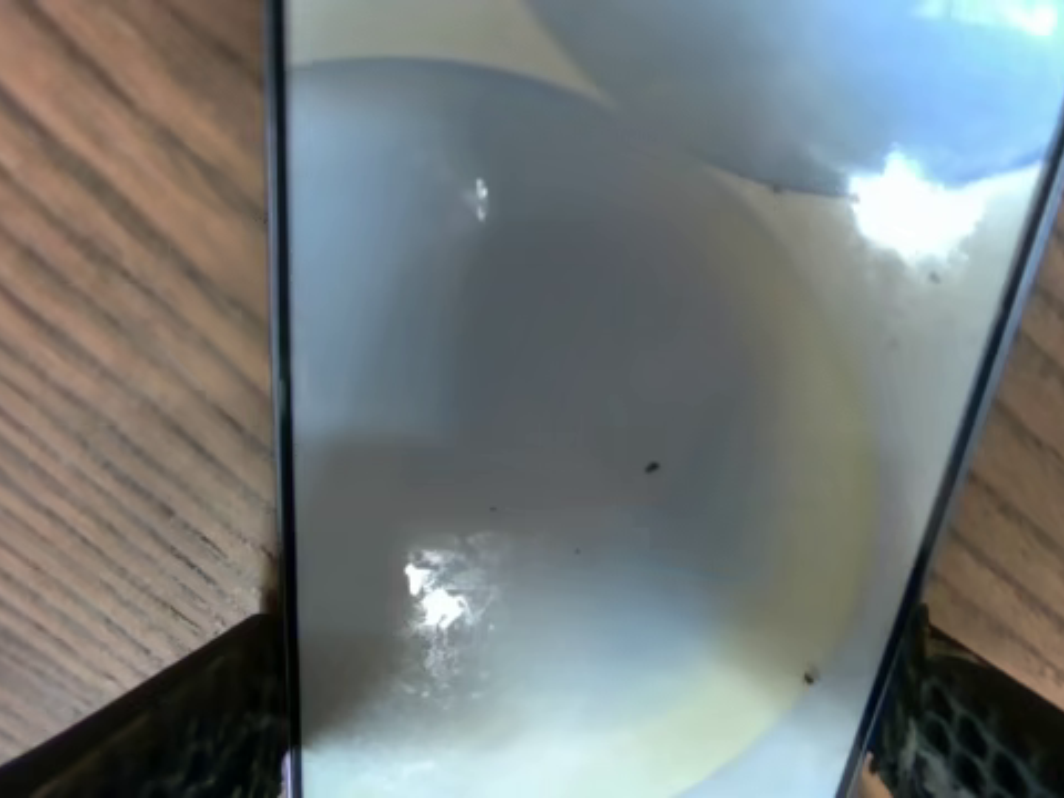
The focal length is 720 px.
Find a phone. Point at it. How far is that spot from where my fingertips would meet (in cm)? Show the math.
Where the fingertips would meet: at (591, 656), depth ~ 9.5 cm
Phone: at (663, 218), depth ~ 7.5 cm
Ahead = object depth - fingertip depth = 7.5 - 9.5 = -2.0 cm
Right of the fingertips ~ 0.8 cm
Down from the fingertips ~ -5.3 cm
Distance = sqrt(ahead**2 + right**2 + down**2) = sqrt((-2.0)**2 + 0.8**2 + (-5.3)**2) = 5.7 cm
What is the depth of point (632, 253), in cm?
7.6
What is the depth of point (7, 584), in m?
0.094
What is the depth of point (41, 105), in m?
0.074
